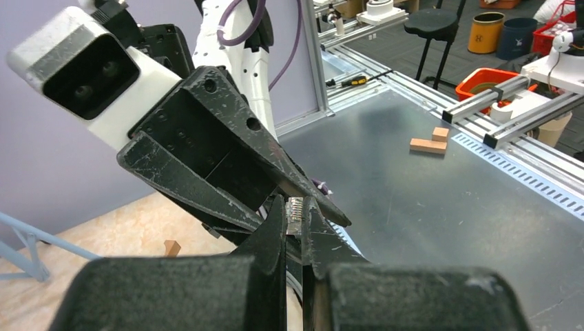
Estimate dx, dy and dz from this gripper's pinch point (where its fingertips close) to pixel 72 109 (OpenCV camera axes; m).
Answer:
(-0.114, -0.048, 0.001)

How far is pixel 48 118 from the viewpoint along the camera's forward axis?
2.096ft

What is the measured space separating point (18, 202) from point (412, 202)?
0.899 m

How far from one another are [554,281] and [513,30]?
2994 mm

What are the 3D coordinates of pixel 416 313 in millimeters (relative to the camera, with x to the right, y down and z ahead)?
(14, 17, 34)

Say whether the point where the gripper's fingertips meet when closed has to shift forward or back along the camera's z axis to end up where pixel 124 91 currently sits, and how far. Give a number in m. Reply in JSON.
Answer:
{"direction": "forward", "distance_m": 0.020}

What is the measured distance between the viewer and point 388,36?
3.339 m

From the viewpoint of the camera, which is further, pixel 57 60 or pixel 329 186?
pixel 329 186

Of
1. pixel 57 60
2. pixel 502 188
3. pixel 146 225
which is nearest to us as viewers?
pixel 57 60

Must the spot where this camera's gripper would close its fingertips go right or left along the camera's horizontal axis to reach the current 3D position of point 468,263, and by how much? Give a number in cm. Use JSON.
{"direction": "right", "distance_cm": 1.9}

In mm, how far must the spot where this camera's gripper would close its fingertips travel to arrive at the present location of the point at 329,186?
516

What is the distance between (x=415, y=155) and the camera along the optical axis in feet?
2.220

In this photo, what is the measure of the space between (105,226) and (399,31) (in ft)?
11.767

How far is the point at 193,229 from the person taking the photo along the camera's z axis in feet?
2.133

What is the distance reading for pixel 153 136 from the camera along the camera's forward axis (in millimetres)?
171

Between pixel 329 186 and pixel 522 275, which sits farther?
pixel 329 186

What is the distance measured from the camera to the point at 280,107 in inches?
33.80

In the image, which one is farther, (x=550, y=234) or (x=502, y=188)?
(x=502, y=188)

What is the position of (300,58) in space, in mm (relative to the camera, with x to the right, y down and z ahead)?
(10, -289, 801)

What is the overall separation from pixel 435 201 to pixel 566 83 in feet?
1.534

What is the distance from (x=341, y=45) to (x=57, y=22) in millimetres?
1230

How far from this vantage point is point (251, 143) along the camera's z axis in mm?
176

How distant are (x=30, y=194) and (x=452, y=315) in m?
0.941

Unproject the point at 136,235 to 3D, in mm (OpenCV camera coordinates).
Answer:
(-363, 158, 671)

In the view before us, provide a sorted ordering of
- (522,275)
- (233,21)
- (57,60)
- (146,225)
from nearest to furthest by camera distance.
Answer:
(522,275) < (57,60) < (233,21) < (146,225)

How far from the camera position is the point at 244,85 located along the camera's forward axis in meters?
0.505

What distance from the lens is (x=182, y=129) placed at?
0.179 m
